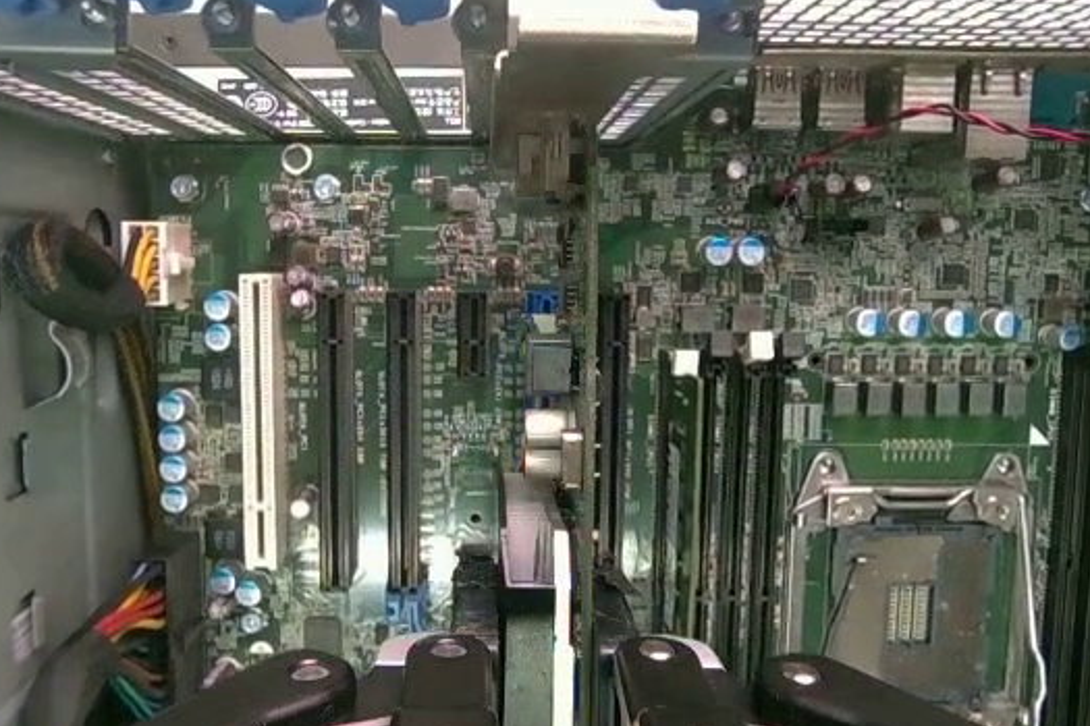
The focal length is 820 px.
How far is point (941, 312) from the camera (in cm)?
24.1
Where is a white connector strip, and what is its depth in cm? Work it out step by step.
Position in the image: (258, 291)
Endpoints: (260, 274), (267, 566)
Span in pixels = √((267 − 260)² + (566 − 274)²) = 292 px
Physical span ≈ 8.4 cm
Distance from the camera = focal length × physical span ÷ span in pixels = 820 × 8.4 ÷ 292 = 23.6 cm
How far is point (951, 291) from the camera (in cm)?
24.4
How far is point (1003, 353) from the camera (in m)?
0.25
